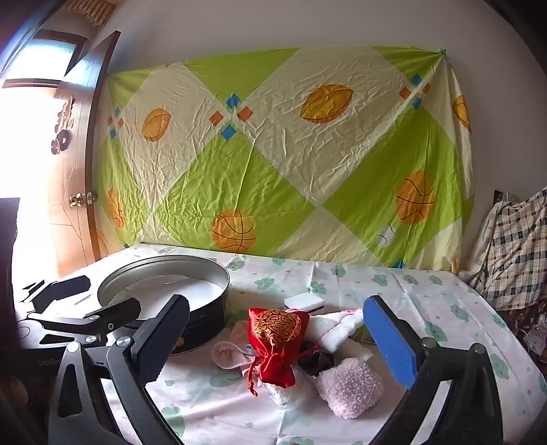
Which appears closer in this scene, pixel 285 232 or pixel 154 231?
pixel 285 232

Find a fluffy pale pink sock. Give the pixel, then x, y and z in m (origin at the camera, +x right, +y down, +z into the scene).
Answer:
(352, 387), at (0.082, 0.161, 0.170)

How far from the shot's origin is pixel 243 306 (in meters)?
0.393

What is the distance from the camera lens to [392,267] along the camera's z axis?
0.568 m

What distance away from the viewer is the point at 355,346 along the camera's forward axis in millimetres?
244

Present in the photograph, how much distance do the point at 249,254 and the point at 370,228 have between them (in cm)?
37.4

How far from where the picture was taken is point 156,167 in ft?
1.985

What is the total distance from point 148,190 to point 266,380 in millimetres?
706

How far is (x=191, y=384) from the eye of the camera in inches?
7.95

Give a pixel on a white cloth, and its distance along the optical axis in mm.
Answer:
(338,329), 246 mm

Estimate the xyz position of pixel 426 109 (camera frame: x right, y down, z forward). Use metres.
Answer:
(0.443, -0.370, 0.413)

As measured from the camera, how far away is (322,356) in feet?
0.705

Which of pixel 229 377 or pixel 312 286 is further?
pixel 312 286

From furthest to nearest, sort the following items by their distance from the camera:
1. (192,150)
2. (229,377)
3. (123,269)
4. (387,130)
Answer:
(192,150) > (387,130) > (123,269) > (229,377)

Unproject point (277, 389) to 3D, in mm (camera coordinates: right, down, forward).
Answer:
(1, 163, 180)

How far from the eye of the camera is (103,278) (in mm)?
428

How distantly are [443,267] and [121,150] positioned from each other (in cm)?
122.8

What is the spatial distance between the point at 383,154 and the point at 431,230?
0.272 m

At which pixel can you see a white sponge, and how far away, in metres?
(304, 302), 0.354 metres

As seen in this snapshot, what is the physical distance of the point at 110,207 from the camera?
27.74 inches
